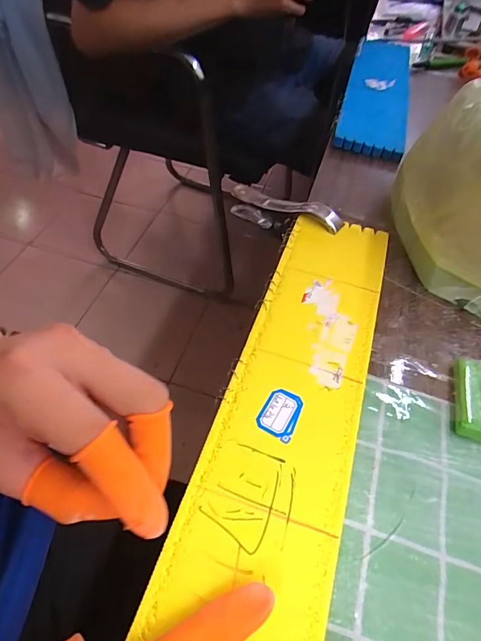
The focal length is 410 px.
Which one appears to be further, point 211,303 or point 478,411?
point 211,303

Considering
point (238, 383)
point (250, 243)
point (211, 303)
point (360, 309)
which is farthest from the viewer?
point (250, 243)

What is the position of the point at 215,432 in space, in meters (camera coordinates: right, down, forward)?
(-0.014, 0.064, 0.232)

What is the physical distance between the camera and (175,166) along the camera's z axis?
1521 millimetres

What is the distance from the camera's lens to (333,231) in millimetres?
353

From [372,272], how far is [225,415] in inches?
6.66

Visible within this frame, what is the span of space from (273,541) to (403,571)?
0.227 feet

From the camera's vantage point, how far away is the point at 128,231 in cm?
153.2

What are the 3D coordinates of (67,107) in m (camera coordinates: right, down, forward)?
(-0.380, -0.468, 0.894)

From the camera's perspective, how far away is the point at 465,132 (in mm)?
292

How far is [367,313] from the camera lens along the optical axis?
0.971 feet

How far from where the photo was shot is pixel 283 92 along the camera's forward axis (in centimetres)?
80.8

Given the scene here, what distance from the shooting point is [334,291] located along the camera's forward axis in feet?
1.012

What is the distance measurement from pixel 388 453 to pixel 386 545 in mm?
50

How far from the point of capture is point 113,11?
25.33 inches

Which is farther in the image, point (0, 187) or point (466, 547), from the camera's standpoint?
point (0, 187)

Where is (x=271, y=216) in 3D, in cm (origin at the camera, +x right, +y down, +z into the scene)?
(3.0, -9.9, 38.9)

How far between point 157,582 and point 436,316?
0.861 feet

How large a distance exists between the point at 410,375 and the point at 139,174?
1.328 m

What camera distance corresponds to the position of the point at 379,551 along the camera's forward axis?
0.691 feet

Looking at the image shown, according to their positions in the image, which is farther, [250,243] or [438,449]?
[250,243]

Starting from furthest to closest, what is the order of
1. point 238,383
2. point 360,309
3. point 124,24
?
point 124,24
point 360,309
point 238,383

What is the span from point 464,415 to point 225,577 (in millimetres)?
172
